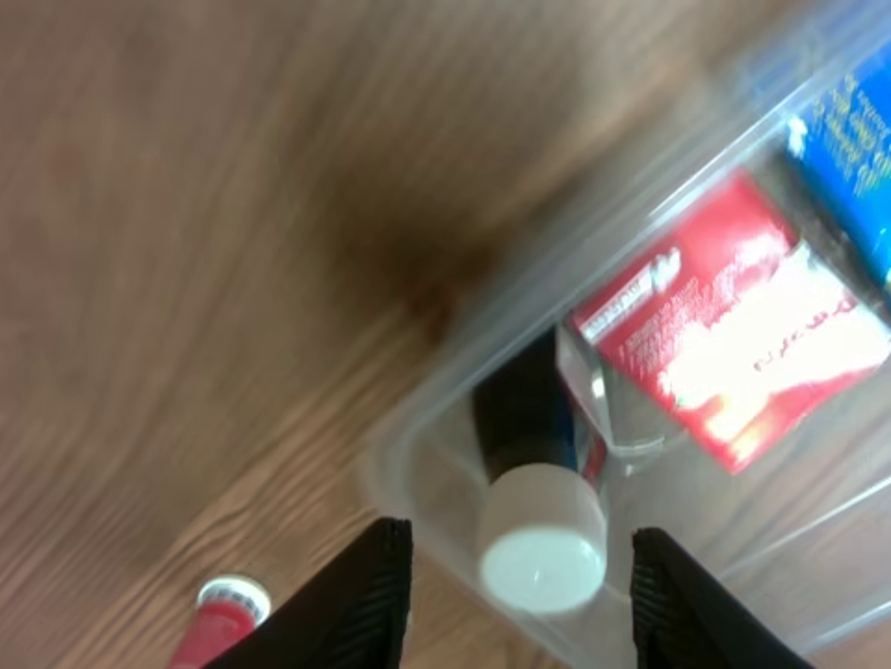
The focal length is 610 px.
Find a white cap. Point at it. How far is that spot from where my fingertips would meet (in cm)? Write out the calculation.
Where the fingertips would meet: pixel (511, 549), depth ≈ 9.5 cm
White cap: pixel (542, 523), depth ≈ 12.9 cm
Forward = object depth − fingertip depth = 12.9 − 9.5 = 3.4 cm
Right of the fingertips ≈ 0.6 cm
Down from the fingertips ≈ 0.6 cm
Straight-line distance = √(forward² + right² + down²) = √(3.4² + 0.6² + 0.6²) = 3.5 cm
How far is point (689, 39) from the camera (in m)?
0.190
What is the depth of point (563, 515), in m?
0.131
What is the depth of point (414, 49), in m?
0.192
